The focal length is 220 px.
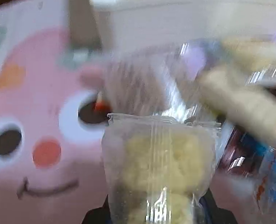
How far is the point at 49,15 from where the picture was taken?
1.222ft

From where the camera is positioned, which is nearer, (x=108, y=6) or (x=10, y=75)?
(x=108, y=6)

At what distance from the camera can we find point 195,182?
9.6cm

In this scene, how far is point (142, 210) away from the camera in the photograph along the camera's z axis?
0.089m

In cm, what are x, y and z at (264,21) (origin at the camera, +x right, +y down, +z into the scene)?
(19.1, -14.6, 28.5)

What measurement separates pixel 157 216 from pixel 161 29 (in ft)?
0.768

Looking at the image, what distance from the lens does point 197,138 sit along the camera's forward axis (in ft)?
0.352

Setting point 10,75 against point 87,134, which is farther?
point 10,75

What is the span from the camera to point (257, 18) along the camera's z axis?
0.911 feet

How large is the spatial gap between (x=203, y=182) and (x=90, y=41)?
277 mm

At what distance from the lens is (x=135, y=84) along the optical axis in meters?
0.198

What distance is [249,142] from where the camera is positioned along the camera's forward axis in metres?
0.191

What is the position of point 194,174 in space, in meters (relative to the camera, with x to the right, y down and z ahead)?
(0.026, 0.028, 0.098)

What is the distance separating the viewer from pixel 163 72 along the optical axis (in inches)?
8.10

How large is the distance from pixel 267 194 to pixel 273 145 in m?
0.047

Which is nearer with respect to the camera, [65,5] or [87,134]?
[87,134]

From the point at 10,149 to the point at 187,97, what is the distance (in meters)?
0.200

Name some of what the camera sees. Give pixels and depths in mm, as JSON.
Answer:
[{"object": "yellow cookie packet", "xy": [158, 176], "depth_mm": 96}]
